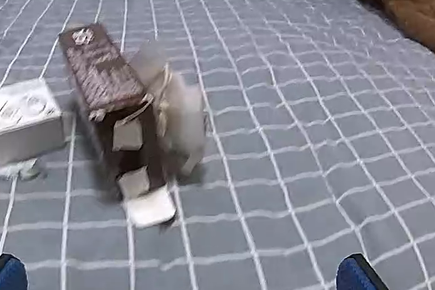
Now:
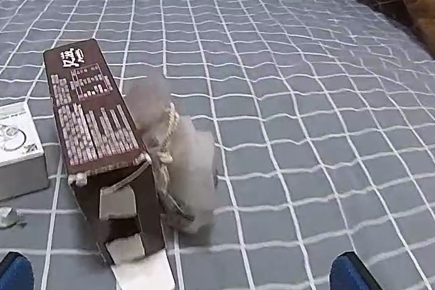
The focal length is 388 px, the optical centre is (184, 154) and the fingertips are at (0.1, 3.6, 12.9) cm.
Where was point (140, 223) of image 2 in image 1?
[145, 157]
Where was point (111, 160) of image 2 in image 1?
[121, 101]
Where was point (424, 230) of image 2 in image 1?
[391, 171]
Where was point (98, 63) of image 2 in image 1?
[105, 39]
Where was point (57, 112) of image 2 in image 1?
[75, 75]
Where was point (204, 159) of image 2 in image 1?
[194, 106]
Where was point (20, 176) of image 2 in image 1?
[42, 137]
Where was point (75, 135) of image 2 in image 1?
[92, 87]
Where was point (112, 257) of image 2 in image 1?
[122, 192]
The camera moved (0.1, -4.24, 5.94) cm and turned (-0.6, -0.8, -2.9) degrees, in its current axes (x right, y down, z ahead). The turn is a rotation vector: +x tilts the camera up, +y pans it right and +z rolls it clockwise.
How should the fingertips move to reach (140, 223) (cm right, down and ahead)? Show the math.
In image 1: (145, 157)
Lens distortion: small
Corrected for the turn = (145, 157) rotated by (0.6, 0.8, 2.9) degrees = (150, 151)
Parallax in y = 151 - 223 = -72 px
Pixels from centre = 151 - 154 = -3 px
Depth = (focal length * move down - pixels from centre * move ahead) / parallax = (388 * (-4.24) - (-3) * 5.94) / (-72) = (-1645.12 - (-17.82)) / (-72) = -1627.3 / (-72) = 22.6 cm
Right of the camera = (x - centre x) * depth / focal length = (140 - 184) * 22.6 / 388 = -2.6 cm
Down from the camera = (y - centre y) * depth / focal length = (223 - 154) * 22.6 / 388 = 4.0 cm
Offset = (right, down, depth) - fingertips = (-2.6, 4.0, 22.6) - (0.1, 3.6, 12.9) = (-2.7, 0.4, 9.7) cm
Is that point where the fingertips would close? no
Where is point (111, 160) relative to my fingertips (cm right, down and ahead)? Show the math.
In image 1: (121, 101)
Lens distortion: small
Corrected for the turn = (121, 101) rotated by (0.6, 0.8, 2.9) degrees = (129, 94)
Parallax in y = 94 - 160 = -66 px
Pixels from centre = 94 - 154 = -60 px
Depth = (focal length * move down - pixels from centre * move ahead) / parallax = (388 * (-4.24) - (-60) * 5.94) / (-66) = (-1645.12 - (-356.4)) / (-66) = -1288.72 / (-66) = 19.5 cm
Right of the camera = (x - centre x) * depth / focal length = (111 - 184) * 19.5 / 388 = -3.7 cm
Down from the camera = (y - centre y) * depth / focal length = (160 - 154) * 19.5 / 388 = 0.3 cm
Offset = (right, down, depth) - fingertips = (-3.7, 0.3, 19.5) - (0.1, 3.6, 12.9) = (-3.8, -3.3, 6.6) cm
Is that point where the fingertips would close? no
